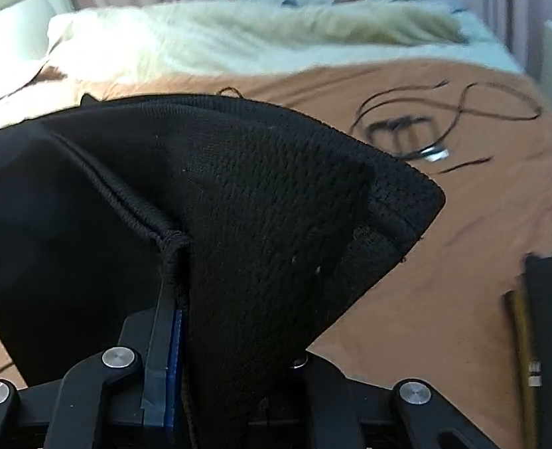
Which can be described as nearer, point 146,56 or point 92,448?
point 92,448

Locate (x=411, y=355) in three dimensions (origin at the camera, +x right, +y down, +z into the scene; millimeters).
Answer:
(167, 159, 473)

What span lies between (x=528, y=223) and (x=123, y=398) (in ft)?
2.320

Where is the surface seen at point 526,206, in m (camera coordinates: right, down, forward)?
(0.448, -0.017, 0.644)

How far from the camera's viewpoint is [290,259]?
0.083 metres

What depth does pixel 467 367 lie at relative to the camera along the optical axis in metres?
0.441

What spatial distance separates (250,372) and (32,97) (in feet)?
5.093

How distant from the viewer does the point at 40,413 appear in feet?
0.219

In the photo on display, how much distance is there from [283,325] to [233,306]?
0.013 m

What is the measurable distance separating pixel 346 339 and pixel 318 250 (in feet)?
1.501

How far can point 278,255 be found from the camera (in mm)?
84

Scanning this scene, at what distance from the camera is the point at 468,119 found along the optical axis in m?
0.905

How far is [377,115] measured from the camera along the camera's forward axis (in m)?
0.966

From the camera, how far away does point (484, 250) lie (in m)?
0.590

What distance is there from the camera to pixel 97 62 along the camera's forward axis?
1.421 metres

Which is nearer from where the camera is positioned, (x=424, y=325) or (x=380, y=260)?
(x=380, y=260)

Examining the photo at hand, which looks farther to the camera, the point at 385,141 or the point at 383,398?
the point at 385,141

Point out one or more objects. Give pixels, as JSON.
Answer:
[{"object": "black cable", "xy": [421, 125]}]
